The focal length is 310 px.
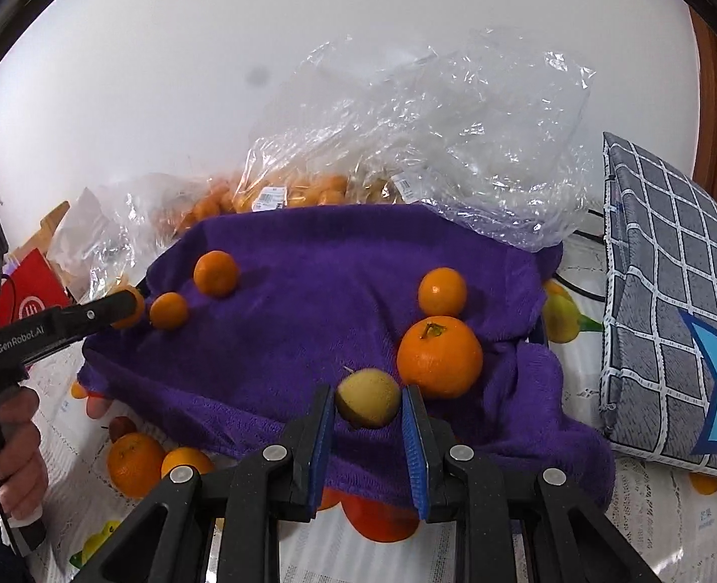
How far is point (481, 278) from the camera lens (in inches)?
8.42

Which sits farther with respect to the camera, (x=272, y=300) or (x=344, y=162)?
(x=344, y=162)

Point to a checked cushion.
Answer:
[673, 300]

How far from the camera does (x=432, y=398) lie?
14.2cm

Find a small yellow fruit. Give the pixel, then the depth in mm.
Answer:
[368,398], 104 mm

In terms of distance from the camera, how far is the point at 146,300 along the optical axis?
24.3 centimetres

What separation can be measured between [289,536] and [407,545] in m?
0.06

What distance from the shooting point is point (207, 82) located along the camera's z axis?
377 mm

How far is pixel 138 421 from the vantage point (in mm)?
170

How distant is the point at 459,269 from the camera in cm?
22.5

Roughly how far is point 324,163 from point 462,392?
0.32 metres

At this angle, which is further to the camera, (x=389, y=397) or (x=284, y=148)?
(x=284, y=148)

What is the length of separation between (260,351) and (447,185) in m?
0.20

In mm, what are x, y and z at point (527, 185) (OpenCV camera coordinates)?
(138, -90, 218)

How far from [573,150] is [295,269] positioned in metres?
0.25

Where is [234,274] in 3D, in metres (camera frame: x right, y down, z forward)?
(-0.106, -0.016, 0.250)

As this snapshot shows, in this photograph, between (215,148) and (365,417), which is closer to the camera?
(365,417)

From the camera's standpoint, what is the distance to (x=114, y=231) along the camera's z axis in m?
0.34

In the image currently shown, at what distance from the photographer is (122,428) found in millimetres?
145

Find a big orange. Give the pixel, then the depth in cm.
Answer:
(439, 355), 13.6 cm
